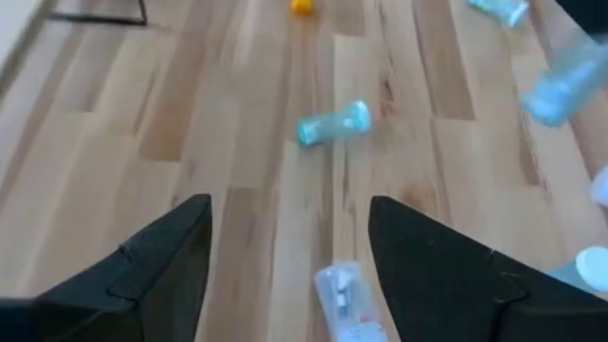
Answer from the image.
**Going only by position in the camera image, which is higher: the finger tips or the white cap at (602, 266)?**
In the camera image, the finger tips appear higher than the white cap at (602, 266).

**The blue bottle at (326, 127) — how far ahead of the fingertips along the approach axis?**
26.1cm in the pointing direction.

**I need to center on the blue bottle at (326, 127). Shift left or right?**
My answer: right.

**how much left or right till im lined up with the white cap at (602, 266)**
That's 20.1cm to the right.

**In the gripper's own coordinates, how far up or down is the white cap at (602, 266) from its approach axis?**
Move the gripper 10.6cm down.

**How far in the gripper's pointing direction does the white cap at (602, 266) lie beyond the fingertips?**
The white cap at (602, 266): 12.4cm.

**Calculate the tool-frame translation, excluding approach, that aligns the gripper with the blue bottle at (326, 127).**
Go 4.7cm to the right and 6.0cm down.

